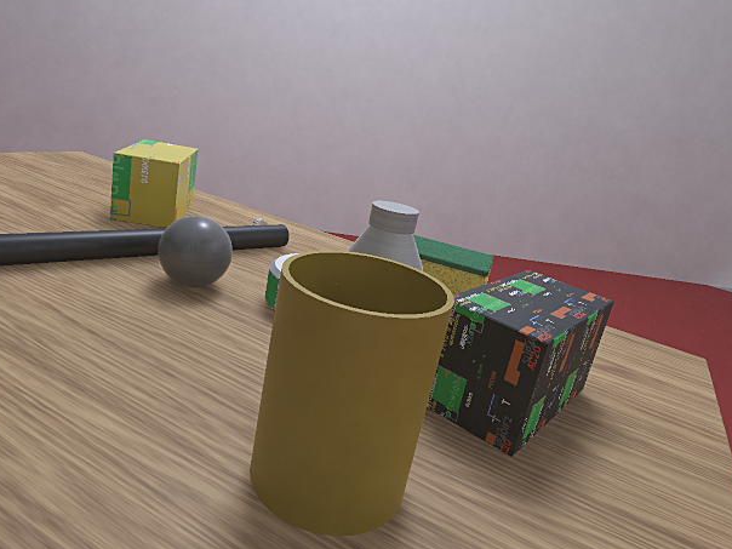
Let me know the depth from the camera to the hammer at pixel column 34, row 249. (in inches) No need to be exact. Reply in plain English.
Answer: Seen from the camera, the hammer at pixel column 34, row 249 lies at a depth of 17 inches.
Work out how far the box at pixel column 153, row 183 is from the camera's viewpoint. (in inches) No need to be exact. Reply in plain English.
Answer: The estimated depth of the box at pixel column 153, row 183 from the camera is 23 inches.
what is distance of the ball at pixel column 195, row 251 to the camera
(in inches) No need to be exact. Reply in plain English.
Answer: Measured from the camera, the ball at pixel column 195, row 251 is 17 inches away.
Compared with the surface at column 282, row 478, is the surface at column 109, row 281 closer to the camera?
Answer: nope
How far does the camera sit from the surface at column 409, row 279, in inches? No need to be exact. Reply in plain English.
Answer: From the lens, the surface at column 409, row 279 is about 11 inches away.
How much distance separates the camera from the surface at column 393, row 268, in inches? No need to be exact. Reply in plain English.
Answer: The distance between the lens and the surface at column 393, row 268 is 11 inches.
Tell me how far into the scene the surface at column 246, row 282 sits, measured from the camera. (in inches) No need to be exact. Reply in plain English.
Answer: Looking through the camera, the surface at column 246, row 282 is about 19 inches away.
